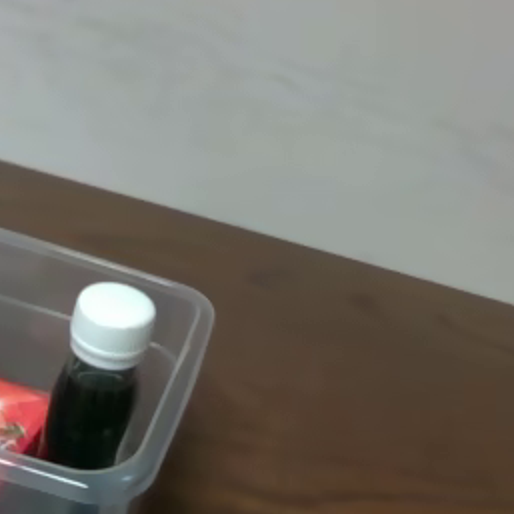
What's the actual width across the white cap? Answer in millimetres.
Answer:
About 28 millimetres.
